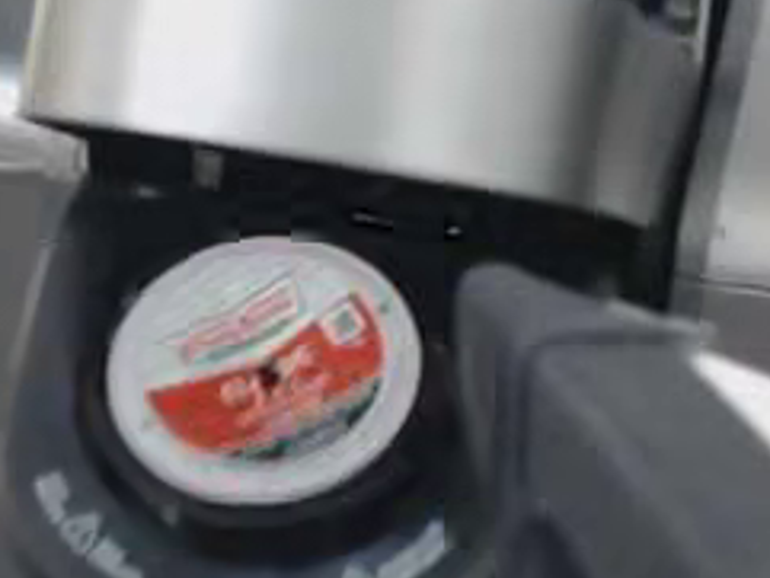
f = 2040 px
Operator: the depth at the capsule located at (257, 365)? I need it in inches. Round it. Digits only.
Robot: 12
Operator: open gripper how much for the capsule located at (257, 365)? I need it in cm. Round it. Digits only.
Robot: 5
